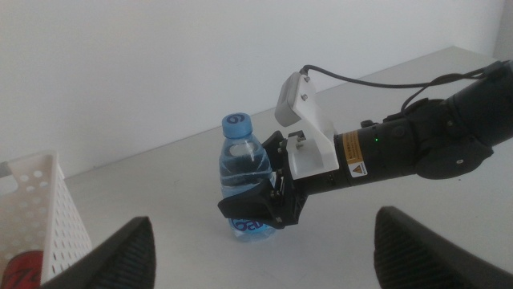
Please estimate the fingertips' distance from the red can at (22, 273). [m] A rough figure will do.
Roughly 0.37 m.
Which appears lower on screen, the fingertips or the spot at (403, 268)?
The spot at (403, 268).
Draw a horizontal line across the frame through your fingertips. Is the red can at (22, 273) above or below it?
Below.
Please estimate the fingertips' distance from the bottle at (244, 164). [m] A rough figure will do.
Roughly 0.28 m.
